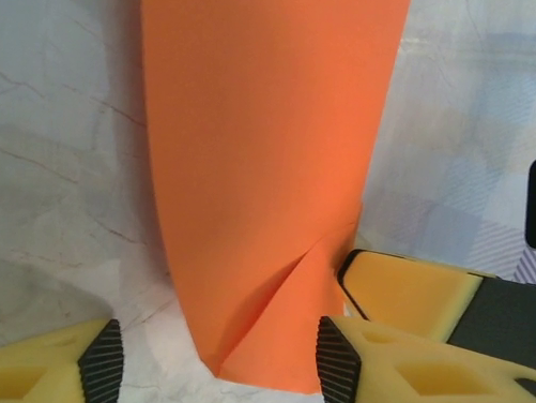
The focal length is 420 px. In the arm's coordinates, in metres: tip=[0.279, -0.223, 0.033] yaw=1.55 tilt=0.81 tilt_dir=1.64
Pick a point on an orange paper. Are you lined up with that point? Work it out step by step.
Orange paper: pixel (275, 16)
Going straight down, the gripper lands at: (169, 303)
Error right in the image ≈ 0.033 m
Error up in the image ≈ 0.066 m
Image right, in the arm's axes = (cos(yaw), sin(yaw)) = (cos(1.55), sin(1.55)) = (0.021, 1.000)
Image up, in the arm's axes = (-sin(yaw), cos(yaw)) = (-1.000, 0.021)
Move = error right × image right + error up × image up = 0.033 × (0.021, 1.000) + 0.066 × (-1.000, 0.021) = (-0.065, 0.034) m
Goal = tip + move = (0.279, -0.223) + (-0.065, 0.034) = (0.214, -0.189) m
Length of the move = √((-0.065)² + 0.034²) = 0.073 m
Lined up (within 0.02 m)? 0.073 ≥ 0.02, so no
